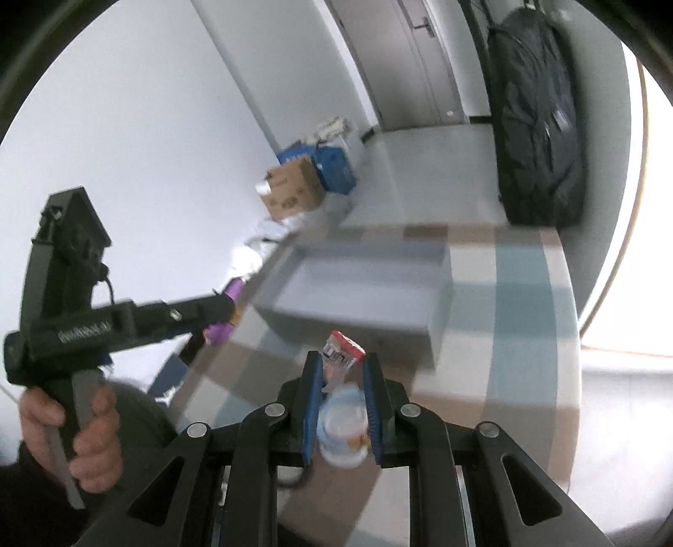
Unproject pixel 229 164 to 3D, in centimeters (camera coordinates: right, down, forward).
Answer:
(-54.1, -60.4, 102.9)

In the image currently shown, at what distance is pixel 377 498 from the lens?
14.6 centimetres

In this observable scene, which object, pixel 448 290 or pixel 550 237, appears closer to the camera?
pixel 448 290

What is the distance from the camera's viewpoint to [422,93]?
5.607 ft

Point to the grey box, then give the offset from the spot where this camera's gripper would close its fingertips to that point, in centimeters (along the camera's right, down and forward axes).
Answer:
[362, 290], offset (2.0, -3.8, 16.5)

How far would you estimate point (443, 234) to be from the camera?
31.3 centimetres

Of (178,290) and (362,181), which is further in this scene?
(362,181)

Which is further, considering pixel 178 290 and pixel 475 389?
pixel 178 290

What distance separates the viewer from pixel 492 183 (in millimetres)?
1055

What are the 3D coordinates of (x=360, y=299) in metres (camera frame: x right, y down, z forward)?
(0.019, 0.008, 0.286)

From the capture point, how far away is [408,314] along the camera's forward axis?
0.25m

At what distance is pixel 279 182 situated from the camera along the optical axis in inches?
42.85

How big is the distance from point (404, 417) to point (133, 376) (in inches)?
44.72

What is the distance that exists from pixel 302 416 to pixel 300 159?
4.096 ft

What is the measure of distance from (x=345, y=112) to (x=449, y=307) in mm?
2170

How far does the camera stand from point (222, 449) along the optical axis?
0.202ft

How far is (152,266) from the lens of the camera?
0.82 meters

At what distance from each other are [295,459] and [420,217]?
1.12 metres
